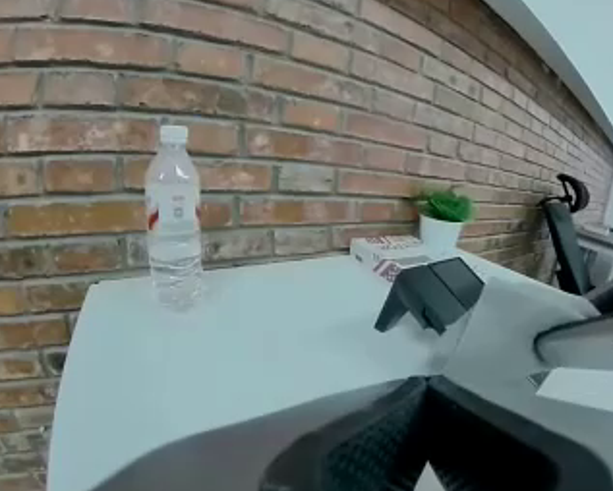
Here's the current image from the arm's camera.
Prompt: Distance, the spot at <277, 258> to the spot at <277, 51>? Answer in mm. Tell me briefly.
Response: ~368 millimeters

Prompt: Depth estimate for the spot at <194, 155>, please. Answer in mm. Answer in a sentence.
Response: That's 473 millimeters.

Prompt: How far away does the spot at <277, 258> sit from the point where this was shot? Answer in mm. Tell me briefly.
Response: Roughly 585 millimeters from the viewpoint.

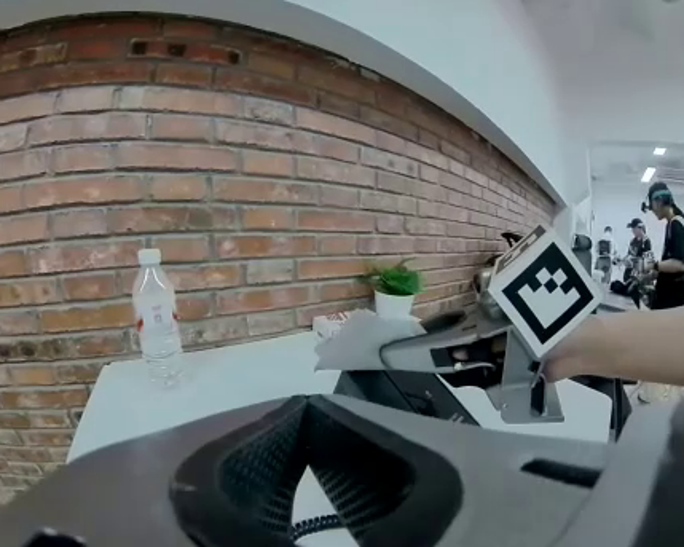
Prompt: Distance, the spot at <345, 114> to the spot at <244, 214>? Answer in mm. Tell me briefly.
Response: ~367 millimeters

Prompt: Depth estimate for the spot at <429, 236>, please. Answer in mm. Answer in a sentence.
Response: That's 829 millimeters.

Prompt: How far away does the spot at <345, 114> sit from the point where this was shot? Answer in mm. Tell me briefly.
Response: Roughly 554 millimeters from the viewpoint.

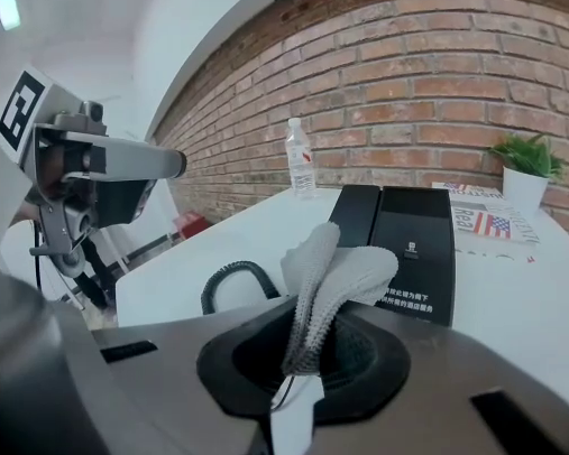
Prompt: Distance, the spot at <167, 288> to the spot at <217, 279>? Answer in mm. Tell me briefly.
Response: ~100 millimeters

Prompt: Depth estimate for the spot at <167, 288>, please. Answer in mm. Answer in a sentence.
Response: That's 249 millimeters.

Prompt: How far away does the spot at <423, 170> sit from the point where this was shot? Answer in mm. Tell me briefly.
Response: Roughly 332 millimeters from the viewpoint.

